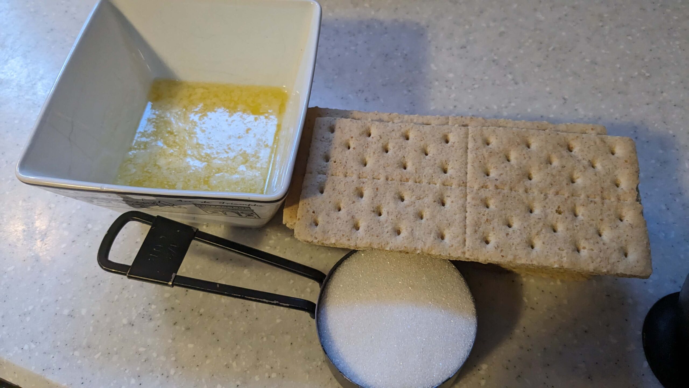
(1) Guess how far the white granulated sugar seen at (397, 319) is from the lens. [cm] No need to be exact. Leave out the unit.
Solution: 19
(2) What is the depth value of the melted butter in dish in cm? No need to be exact. Leave out the unit.
Solution: 23
(3) In this picture, how far from the camera is point (225, 183) in cm? No need to be exact. Leave out the unit.
Solution: 22
(4) From the camera's point of view, is point (486, 29) or the graham cracker seen at (477, 198) farther away?
Solution: point (486, 29)
(5) Does point (619, 182) fall at a range of less than 11 cm from the camera? Reply YES or NO.
Solution: NO
(6) What's the distance from my viewpoint to point (313, 153) in cm? No need to be exact. Leave out the unit.
Solution: 21
